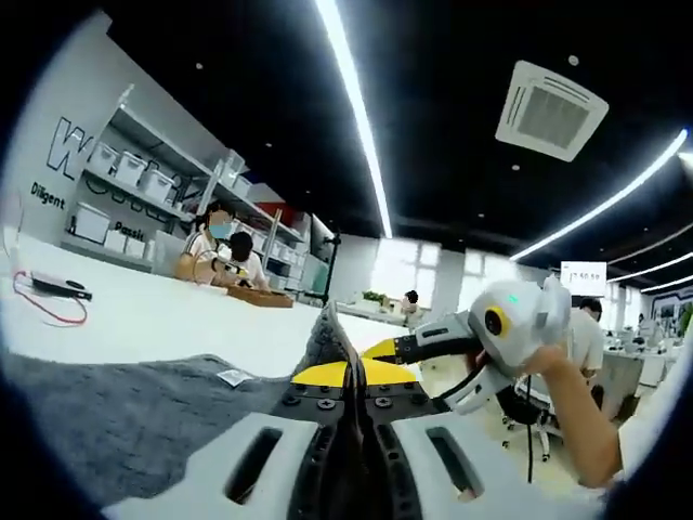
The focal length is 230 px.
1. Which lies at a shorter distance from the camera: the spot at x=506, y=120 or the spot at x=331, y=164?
The spot at x=506, y=120.
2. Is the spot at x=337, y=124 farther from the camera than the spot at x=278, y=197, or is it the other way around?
The spot at x=278, y=197.
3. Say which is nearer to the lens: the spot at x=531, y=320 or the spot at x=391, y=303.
The spot at x=531, y=320.
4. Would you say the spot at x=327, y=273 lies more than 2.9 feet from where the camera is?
Yep.
